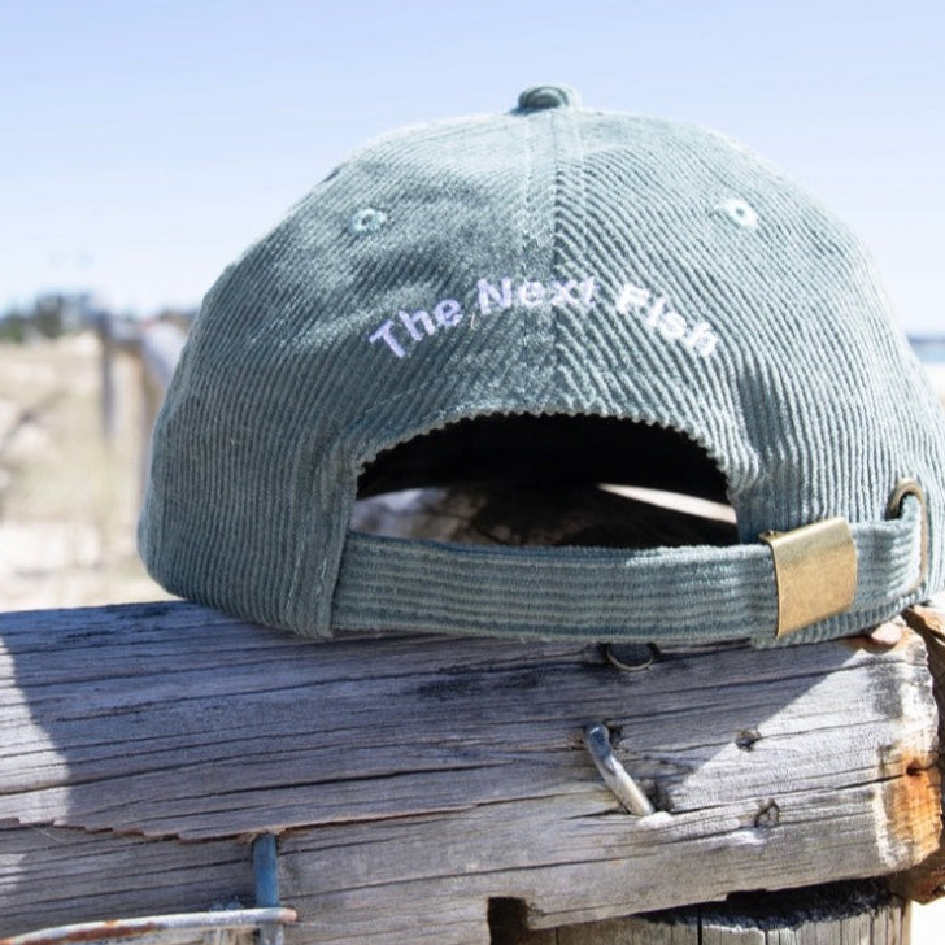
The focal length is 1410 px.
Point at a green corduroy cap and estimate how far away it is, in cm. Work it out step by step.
Position in the image: (578, 339)
Edges: (168, 390), (933, 396)
Size in the image = √((933 − 168)² + (396 − 390)²) = 765 px
Actual size ≈ 17.4 cm
Distance = focal length × actual size ÷ size in the image = 1410 × 17.4 ÷ 765 = 32.1 cm
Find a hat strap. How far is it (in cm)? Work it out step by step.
Position in the image: (612, 587)
Edges: (336, 592), (922, 582)
Size in the image = √((922 − 336)² + (592 − 582)²) = 586 px
Actual size ≈ 12.7 cm
Distance = focal length × actual size ÷ size in the image = 1410 × 12.7 ÷ 586 = 30.6 cm
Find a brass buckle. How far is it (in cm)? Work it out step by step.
Position in the image: (813, 571)
Edges: (795, 630), (832, 515)
Size in the image = √((832 − 795)² + (630 − 515)²) = 121 px
Actual size ≈ 2.6 cm
Distance = focal length × actual size ÷ size in the image = 1410 × 2.6 ÷ 121 = 30.3 cm
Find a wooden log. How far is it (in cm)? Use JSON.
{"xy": [730, 937], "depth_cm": 30.7}
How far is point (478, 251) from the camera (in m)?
0.322
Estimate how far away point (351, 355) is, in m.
0.314
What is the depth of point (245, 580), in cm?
32.1
